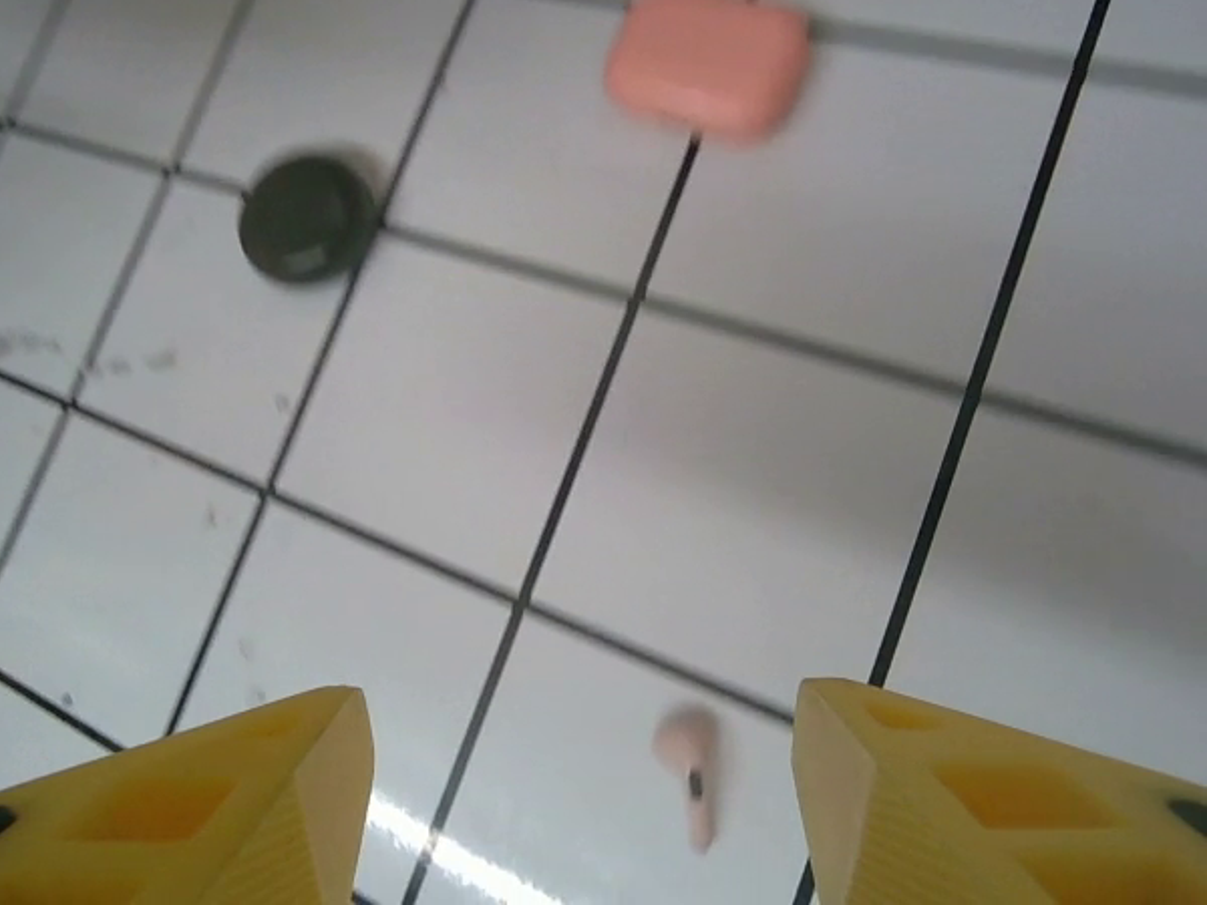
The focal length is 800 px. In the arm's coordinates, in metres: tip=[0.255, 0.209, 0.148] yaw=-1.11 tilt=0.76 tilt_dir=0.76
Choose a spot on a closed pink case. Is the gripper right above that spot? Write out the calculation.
Closed pink case: pixel (707, 61)
Where the gripper would land: (712, 670)
Gap right in the image ≈ 0.014 m
Gap up in the image ≈ 0.174 m
Image right, in the arm's axes = (cos(yaw), sin(yaw)) = (cos(-1.11), sin(-1.11)) = (0.445, -0.896)
Image up, in the arm's axes = (-sin(yaw), cos(yaw)) = (0.896, 0.445)
Move = gap right × image right + gap up × image up = 0.014 × (0.445, -0.896) + 0.174 × (0.896, 0.445) = (0.162, 0.065) m
Goal = tip + move = (0.255, 0.209) + (0.162, 0.065) = (0.417, 0.274) m
Distance to move = √(0.162² + 0.065²) = 0.175 m
Lined up (within 0.02 m)? 0.175 ≥ 0.02, so no
